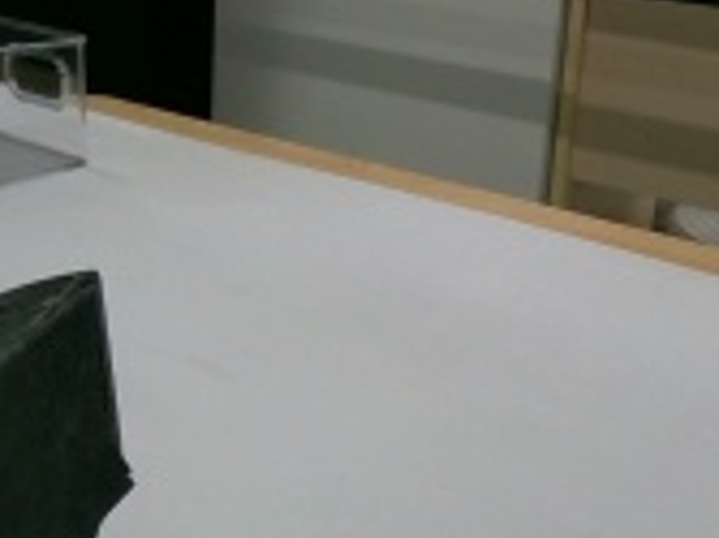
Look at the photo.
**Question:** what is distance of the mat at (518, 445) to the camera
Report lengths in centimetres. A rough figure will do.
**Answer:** roughly 30cm

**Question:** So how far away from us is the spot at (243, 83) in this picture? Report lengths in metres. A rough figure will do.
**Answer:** roughly 1.96m

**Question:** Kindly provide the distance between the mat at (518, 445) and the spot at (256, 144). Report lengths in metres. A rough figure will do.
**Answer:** roughly 0.43m

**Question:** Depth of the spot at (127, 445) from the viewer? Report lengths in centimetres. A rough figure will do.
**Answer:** roughly 30cm

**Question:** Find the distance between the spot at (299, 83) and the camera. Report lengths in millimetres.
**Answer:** roughly 1876mm

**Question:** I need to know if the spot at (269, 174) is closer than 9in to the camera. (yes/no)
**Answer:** no

